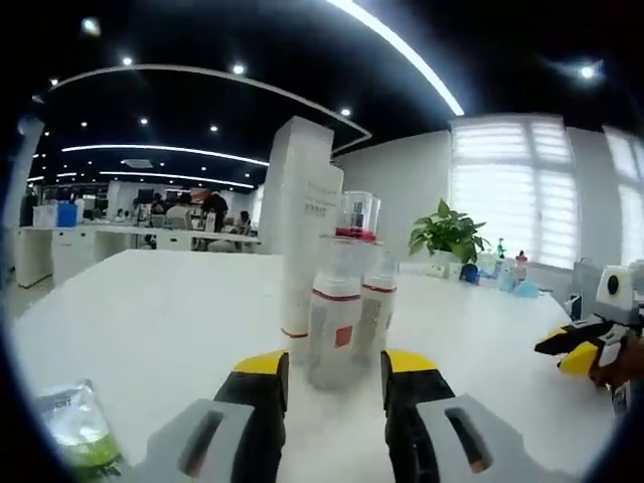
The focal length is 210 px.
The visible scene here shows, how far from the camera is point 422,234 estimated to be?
1.007m

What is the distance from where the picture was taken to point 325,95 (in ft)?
6.820

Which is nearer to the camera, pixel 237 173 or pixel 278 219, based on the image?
pixel 278 219

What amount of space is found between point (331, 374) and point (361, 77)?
2.565 metres

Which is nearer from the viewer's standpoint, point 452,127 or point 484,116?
point 484,116

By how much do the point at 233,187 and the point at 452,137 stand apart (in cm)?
458.7

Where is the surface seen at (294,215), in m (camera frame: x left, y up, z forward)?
(0.028, 0.029, 0.161)

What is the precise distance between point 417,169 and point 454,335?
2629 mm

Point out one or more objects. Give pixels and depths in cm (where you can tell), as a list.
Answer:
- packet (74, 429)
- tall box (303, 221): 16.2 cm

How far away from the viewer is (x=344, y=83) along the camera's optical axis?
1828mm

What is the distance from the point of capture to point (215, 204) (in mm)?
2706

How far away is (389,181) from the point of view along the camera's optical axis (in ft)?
8.926

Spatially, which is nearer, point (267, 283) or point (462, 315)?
point (462, 315)

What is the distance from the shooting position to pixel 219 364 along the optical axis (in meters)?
0.145

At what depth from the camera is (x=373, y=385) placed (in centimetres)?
15.1

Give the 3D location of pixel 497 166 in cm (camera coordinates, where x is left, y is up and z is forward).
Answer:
(-181.6, 95.3, 164.2)

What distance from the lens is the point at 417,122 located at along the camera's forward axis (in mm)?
2267

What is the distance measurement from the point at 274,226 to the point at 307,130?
4.552 ft
